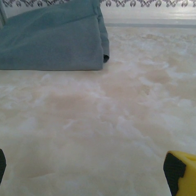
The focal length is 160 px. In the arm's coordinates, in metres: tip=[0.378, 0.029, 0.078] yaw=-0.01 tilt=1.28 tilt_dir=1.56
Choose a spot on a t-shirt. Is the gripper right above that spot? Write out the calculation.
T-shirt: pixel (45, 41)
Going straight down, the gripper lands at: (84, 194)
Error right in the picture ≈ -0.065 m
Error up in the picture ≈ 0.222 m
Picture right, in the arm's axes = (cos(yaw), sin(yaw)) = (cos(-0.01), sin(-0.01)) = (1.000, -0.010)
Picture up, in the arm's axes = (-sin(yaw), cos(yaw)) = (0.010, 1.000)
Move = error right × picture right + error up × picture up = -0.065 × (1.000, -0.010) + 0.222 × (0.010, 1.000) = (-0.063, 0.223) m
Target = tip + move = (0.378, 0.029) + (-0.063, 0.223) = (0.315, 0.252) m
Length of the move = √((-0.063)² + 0.223²) = 0.232 m
Lined up (within 0.02 m)? 0.232 ≥ 0.02, so no
